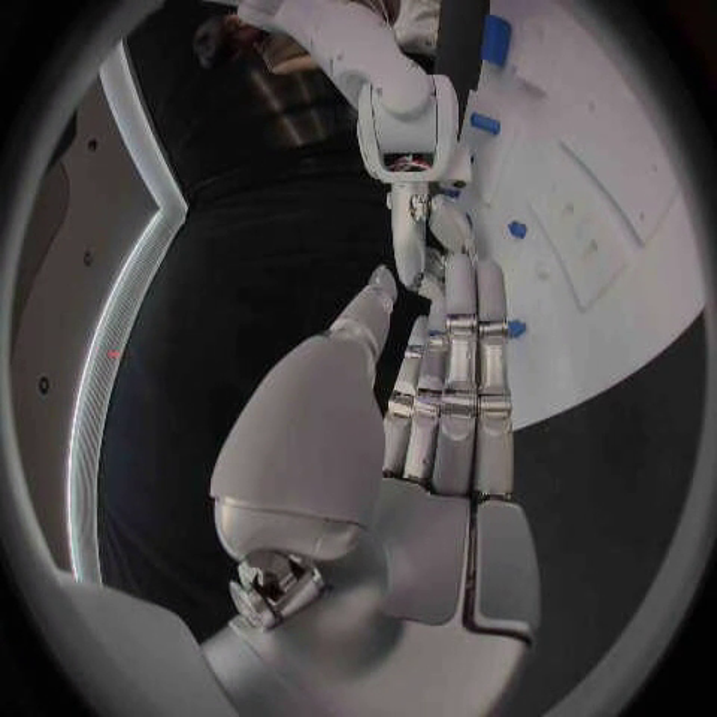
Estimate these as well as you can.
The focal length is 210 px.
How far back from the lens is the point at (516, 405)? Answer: 19.3 centimeters
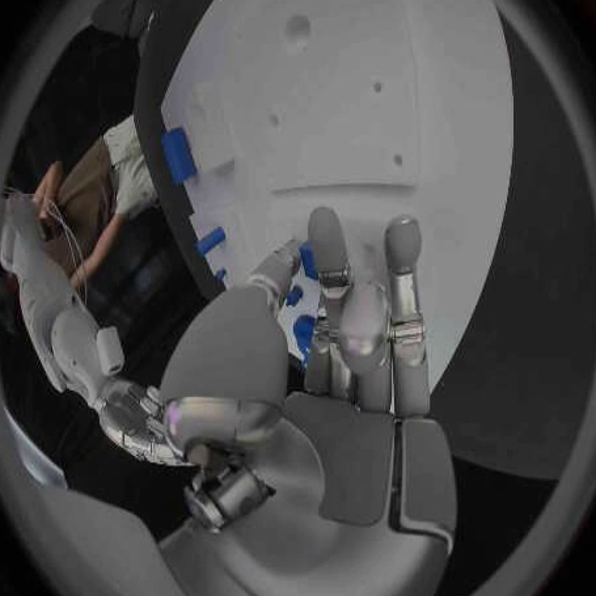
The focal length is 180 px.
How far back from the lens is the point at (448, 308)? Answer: 9.5 centimeters
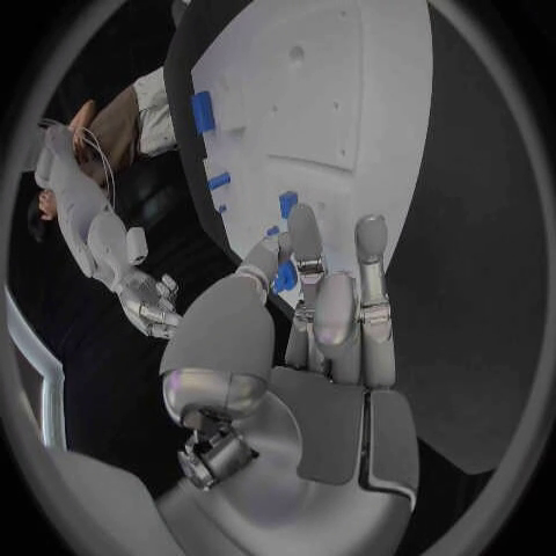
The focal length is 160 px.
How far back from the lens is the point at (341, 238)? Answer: 14.4 centimeters
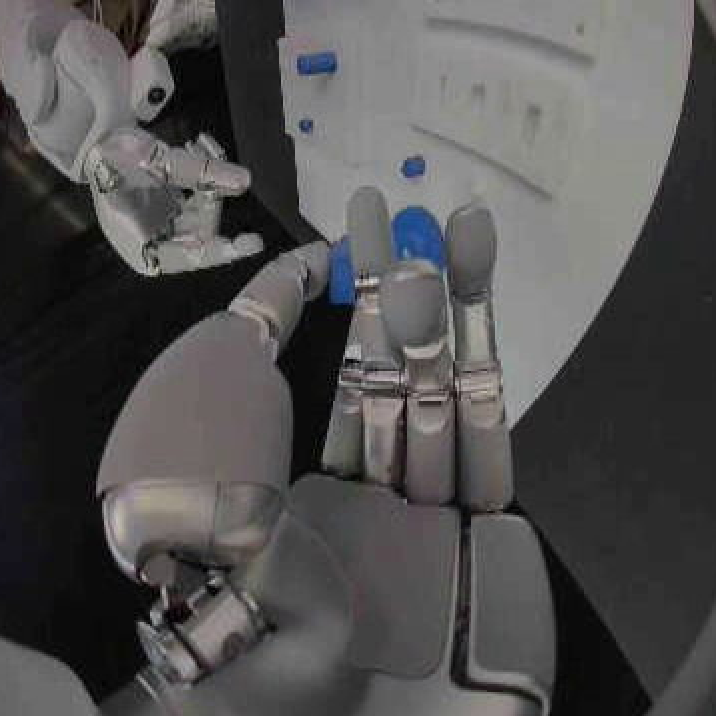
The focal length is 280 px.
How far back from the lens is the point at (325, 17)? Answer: 17.6 centimeters
